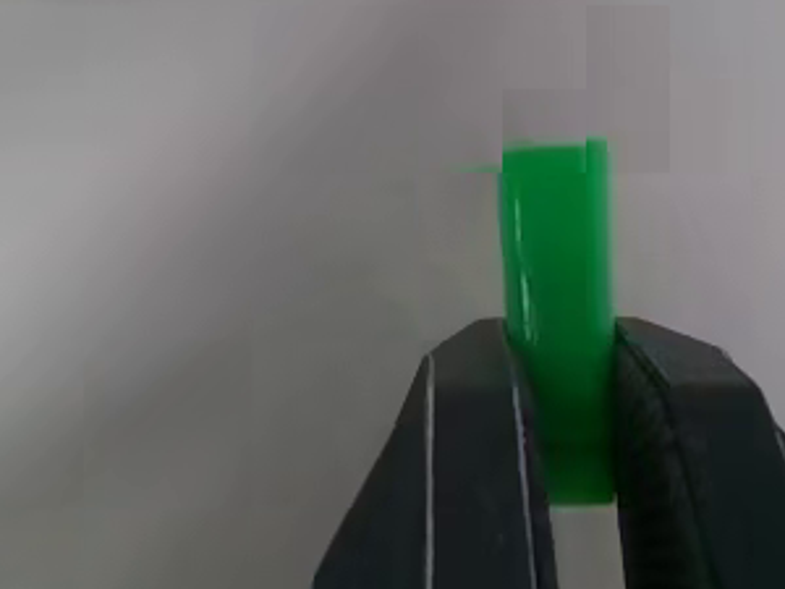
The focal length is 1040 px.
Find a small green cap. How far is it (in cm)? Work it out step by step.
Pixel: (556, 187)
Edge pixels: (552, 146), (565, 504)
Span in the image = √((565 − 552)² + (504 − 146)²) = 358 px
Actual span ≈ 3.1 cm
Depth = focal length × actual span ÷ span in the image = 1040 × 3.1 ÷ 358 = 9.0 cm
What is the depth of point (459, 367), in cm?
8.2
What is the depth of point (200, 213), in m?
0.12
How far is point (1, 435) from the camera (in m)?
0.11
